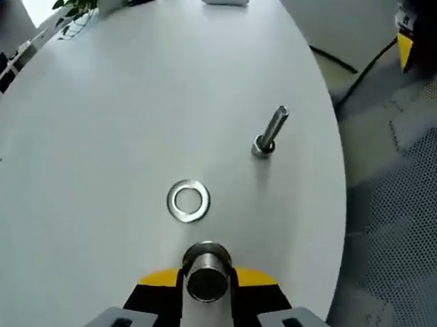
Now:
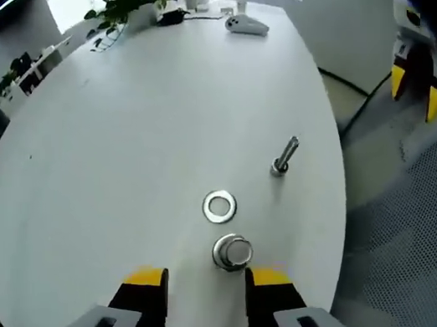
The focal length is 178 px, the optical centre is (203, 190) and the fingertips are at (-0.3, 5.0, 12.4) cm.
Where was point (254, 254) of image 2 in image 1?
[233, 257]
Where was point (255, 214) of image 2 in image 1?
[236, 206]
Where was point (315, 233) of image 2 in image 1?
[312, 225]
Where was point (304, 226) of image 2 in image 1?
[298, 218]
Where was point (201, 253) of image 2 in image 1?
[171, 260]
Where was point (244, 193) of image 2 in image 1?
[219, 180]
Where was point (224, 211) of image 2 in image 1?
[195, 206]
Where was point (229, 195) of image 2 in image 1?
[201, 185]
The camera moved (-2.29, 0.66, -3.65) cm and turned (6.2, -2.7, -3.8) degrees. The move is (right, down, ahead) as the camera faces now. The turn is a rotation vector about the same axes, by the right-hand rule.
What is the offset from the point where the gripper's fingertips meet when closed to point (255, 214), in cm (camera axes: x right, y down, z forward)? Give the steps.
Same point in image 1: (236, 206)
Lens distortion: small
With the camera's turn undone = (236, 206) rotated by (-6.2, 2.7, 3.8) degrees = (244, 228)
Disparity in y = 228 − 214 = 14 px
Pixels from centre = 228 − 190 = 38 px
Depth = (focal length × move down − pixels from centre × move ahead) / disparity = (178 × 0.66 − 38 × (-3.65)) / 14 = (117.48 − (-138.7)) / 14 = 256.18 / 14 = 18.3 cm
Right of the camera ≈ 5.6 cm
Down from the camera ≈ 2.6 cm
Offset = (right, down, depth) − fingertips = (5.6, 2.6, 18.3) − (-0.3, 5.0, 12.4) = (5.9, -2.4, 5.9) cm
Is that point where the fingertips would close? no
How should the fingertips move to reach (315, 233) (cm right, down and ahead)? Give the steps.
Same point in image 1: (312, 225)
Lens distortion: too large to triangulate
Estimated depth ≈ 17.3 cm
Right of the camera ≈ 13.1 cm
Down from the camera ≈ 5.1 cm
Offset = (right, down, depth) − fingertips = (13.1, 5.1, 17.3) − (-0.3, 5.0, 12.4) = (13.4, 0.1, 4.9) cm
Is that point where the fingertips would close? no
